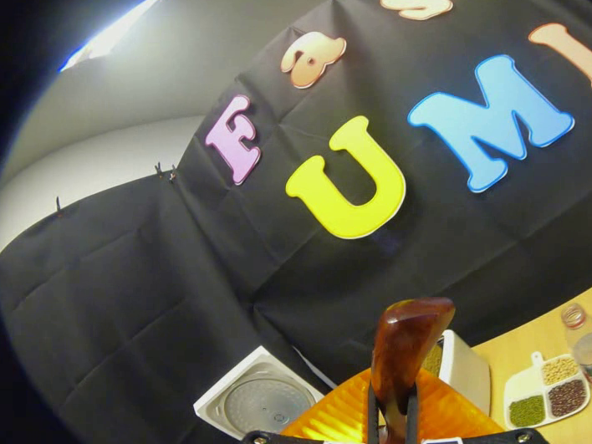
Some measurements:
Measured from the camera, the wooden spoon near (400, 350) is 79 mm away.
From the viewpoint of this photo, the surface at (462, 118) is 498 mm away.
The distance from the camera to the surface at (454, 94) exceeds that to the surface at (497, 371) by 141 mm.
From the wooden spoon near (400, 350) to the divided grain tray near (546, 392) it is 464 mm.
